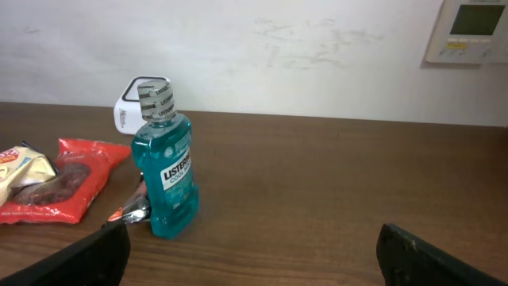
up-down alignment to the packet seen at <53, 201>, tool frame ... down by 5 inches
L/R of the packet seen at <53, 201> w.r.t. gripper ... left
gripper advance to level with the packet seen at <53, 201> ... 7 inches
